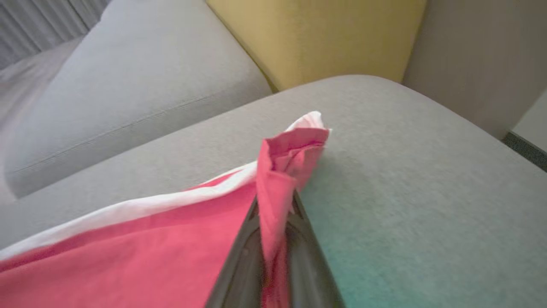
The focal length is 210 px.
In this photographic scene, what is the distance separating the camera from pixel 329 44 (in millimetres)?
371

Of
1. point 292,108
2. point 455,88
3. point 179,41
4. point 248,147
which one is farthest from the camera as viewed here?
point 179,41

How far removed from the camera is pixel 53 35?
2313mm

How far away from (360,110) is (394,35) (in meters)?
0.28

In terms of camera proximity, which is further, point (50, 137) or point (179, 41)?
point (179, 41)

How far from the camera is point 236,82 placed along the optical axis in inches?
15.77

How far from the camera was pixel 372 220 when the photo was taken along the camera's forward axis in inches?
5.93

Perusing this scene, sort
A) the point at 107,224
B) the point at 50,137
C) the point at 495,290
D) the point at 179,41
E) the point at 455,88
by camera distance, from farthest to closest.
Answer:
the point at 179,41 → the point at 455,88 → the point at 50,137 → the point at 107,224 → the point at 495,290

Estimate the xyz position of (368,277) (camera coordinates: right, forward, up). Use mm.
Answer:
(58, 129, -65)

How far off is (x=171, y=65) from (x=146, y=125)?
0.473ft

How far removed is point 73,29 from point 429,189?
3745 mm

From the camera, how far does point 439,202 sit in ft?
0.50

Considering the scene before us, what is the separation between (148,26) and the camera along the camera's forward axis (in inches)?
24.48

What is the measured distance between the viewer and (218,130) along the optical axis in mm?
252

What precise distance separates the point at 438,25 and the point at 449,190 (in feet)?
1.47

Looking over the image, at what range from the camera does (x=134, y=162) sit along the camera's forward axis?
0.24 metres

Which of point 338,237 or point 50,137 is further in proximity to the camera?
point 50,137

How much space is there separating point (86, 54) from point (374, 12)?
0.74m

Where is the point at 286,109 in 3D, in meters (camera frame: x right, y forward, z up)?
(0.015, 0.258, 0.076)

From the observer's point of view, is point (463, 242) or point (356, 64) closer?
point (463, 242)

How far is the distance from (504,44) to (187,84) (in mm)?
559

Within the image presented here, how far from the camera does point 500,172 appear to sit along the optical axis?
0.16m

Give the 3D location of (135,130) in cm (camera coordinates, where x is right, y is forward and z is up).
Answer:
(-25.1, 37.8, 7.4)
